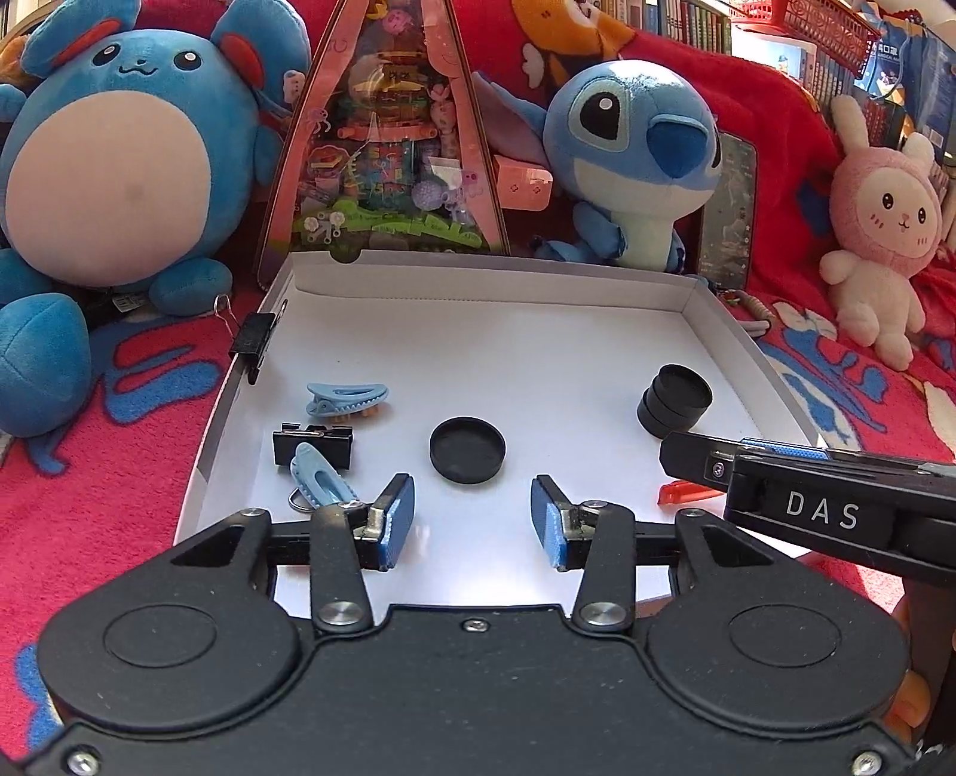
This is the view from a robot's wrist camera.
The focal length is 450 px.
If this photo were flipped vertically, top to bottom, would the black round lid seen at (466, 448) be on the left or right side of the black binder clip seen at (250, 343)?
right
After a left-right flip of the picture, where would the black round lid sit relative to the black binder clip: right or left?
left
